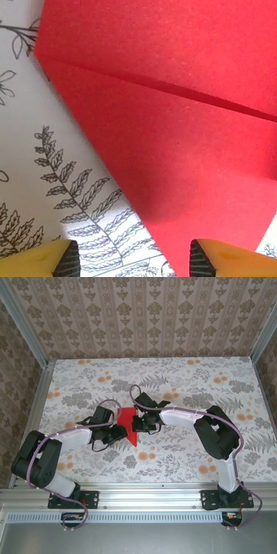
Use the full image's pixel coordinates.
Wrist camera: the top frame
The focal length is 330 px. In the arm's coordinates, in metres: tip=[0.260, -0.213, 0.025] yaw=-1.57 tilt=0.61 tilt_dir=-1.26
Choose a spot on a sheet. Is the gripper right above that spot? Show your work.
Sheet: pixel (193, 58)
Going straight down, the gripper lands at: (112, 232)
Error right in the image ≈ 0.019 m
Error up in the image ≈ 0.053 m
Image right, in the arm's axes = (cos(yaw), sin(yaw)) = (cos(-1.57), sin(-1.57)) = (0.001, -1.000)
Image up, in the arm's axes = (-sin(yaw), cos(yaw)) = (1.000, 0.001)
Move = error right * image right + error up * image up = 0.019 * (0.001, -1.000) + 0.053 * (1.000, 0.001) = (0.053, -0.019) m
New position = tip + move = (0.260, -0.213) + (0.053, -0.019) = (0.313, -0.232) m
Distance to move = sqrt(0.053^2 + (-0.019)^2) = 0.056 m
Lined up (within 0.02 m)? 0.056 >= 0.02, so no
